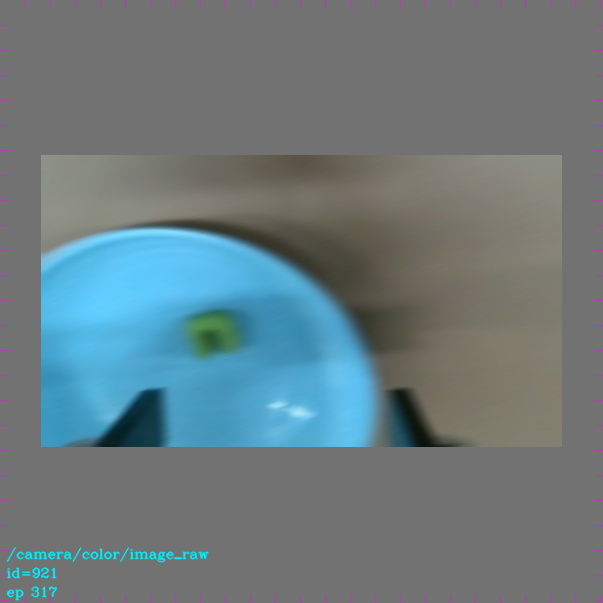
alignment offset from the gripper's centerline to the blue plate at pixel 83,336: 10.4 centimetres to the left / 0.9 centimetres up
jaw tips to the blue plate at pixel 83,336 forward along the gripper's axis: 5.4 centimetres
